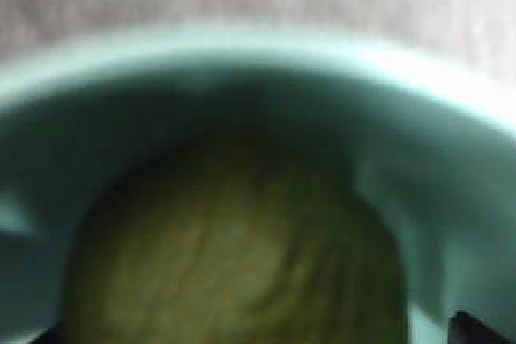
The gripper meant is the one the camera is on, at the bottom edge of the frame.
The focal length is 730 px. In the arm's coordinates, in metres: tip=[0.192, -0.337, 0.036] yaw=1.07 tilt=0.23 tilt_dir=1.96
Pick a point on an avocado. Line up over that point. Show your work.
Avocado: pixel (240, 338)
Where the gripper would land: (273, 336)
Offset right in the image ≈ -0.009 m
Offset up in the image ≈ 0.014 m
Image right, in the arm's axes = (cos(yaw), sin(yaw)) = (cos(1.07), sin(1.07)) = (0.480, 0.877)
Image up, in the arm's axes = (-sin(yaw), cos(yaw)) = (-0.877, 0.480)
Move = offset right · image right + offset up · image up = -0.009 · (0.480, 0.877) + 0.014 · (-0.877, 0.480) = (-0.017, -0.001) m
Target = tip + move = (0.192, -0.337) + (-0.017, -0.001) = (0.175, -0.338) m
Distance to move = √((-0.017)² + (-0.001)²) = 0.017 m
Already lined up (within 0.02 m)? 0.017 < 0.02, so yes
